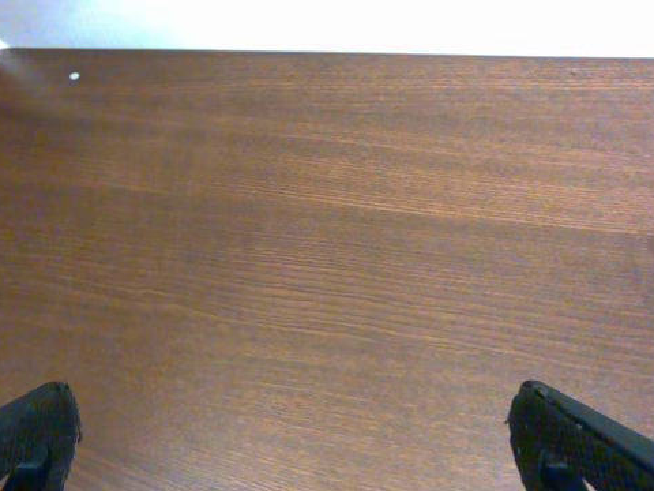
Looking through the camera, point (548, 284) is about 0.344m away.
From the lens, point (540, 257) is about 0.349m away.
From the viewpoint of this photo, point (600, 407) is 0.322m away.
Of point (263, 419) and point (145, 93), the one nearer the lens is point (263, 419).
